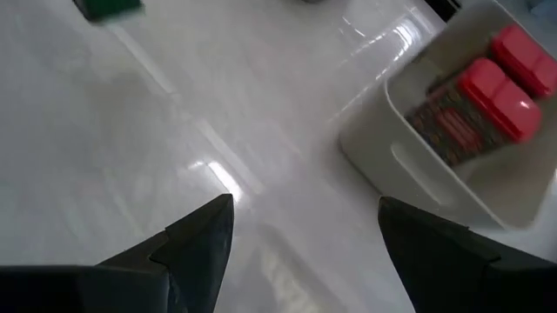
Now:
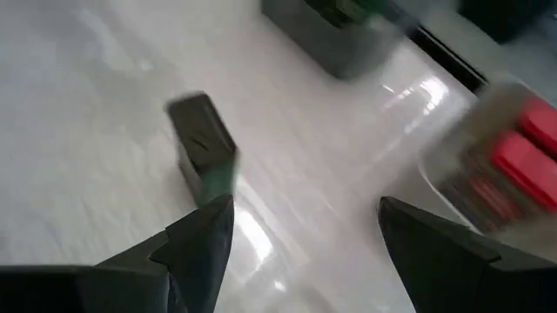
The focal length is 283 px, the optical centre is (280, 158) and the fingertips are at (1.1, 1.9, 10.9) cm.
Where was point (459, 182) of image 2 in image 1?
[425, 114]
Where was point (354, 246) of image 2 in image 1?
[314, 182]
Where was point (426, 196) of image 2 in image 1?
[393, 127]
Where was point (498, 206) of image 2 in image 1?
[463, 139]
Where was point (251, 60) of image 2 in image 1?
out of view
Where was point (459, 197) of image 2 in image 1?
[425, 131]
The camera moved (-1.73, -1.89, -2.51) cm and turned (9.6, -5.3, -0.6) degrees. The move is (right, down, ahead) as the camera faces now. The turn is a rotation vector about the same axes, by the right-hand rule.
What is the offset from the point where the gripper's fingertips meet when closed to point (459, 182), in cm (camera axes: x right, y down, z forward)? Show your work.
Same point in image 1: (425, 114)
Lens distortion: small
Without the rotation = (425, 114) rotated by (-9.6, 5.3, 0.6) degrees = (458, 162)
Parallax in y = 162 - 182 = -20 px
Pixels from centre = 162 - 158 = 4 px
Depth = (focal length * move down - pixels from centre * move ahead) / parallax = (283 * (-1.89) - 4 * (-2.51)) / (-20) = (-534.87 - (-10.04)) / (-20) = -524.83 / (-20) = 26.2 cm
Right of the camera: about 16.8 cm
Down from the camera: about 2.2 cm
Offset = (right, down, depth) - fingertips = (16.8, 2.2, 26.2) - (1.1, 1.9, 10.9) = (15.7, 0.3, 15.3) cm
If I closed now, would that point be between the fingertips? no
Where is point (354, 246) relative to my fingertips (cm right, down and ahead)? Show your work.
Same point in image 1: (314, 182)
Lens distortion: small
Without the rotation = (314, 182) rotated by (-9.6, 5.3, 0.6) degrees = (342, 232)
Parallax in y = 232 - 246 = -14 px
Pixels from centre = 232 - 158 = 74 px
Depth = (focal length * move down - pixels from centre * move ahead) / parallax = (283 * (-1.89) - 74 * (-2.51)) / (-14) = (-534.87 - (-185.74)) / (-14) = -349.13 / (-14) = 24.9 cm
Right of the camera = (x - centre x) * depth / focal length = (354 - 280) * 24.9 / 283 = 6.5 cm
Down from the camera = (y - centre y) * depth / focal length = (246 - 158) * 24.9 / 283 = 7.7 cm
Offset = (right, down, depth) - fingertips = (6.5, 7.7, 24.9) - (1.1, 1.9, 10.9) = (5.4, 5.8, 14.0) cm
If I closed now, would that point be between the fingertips? no
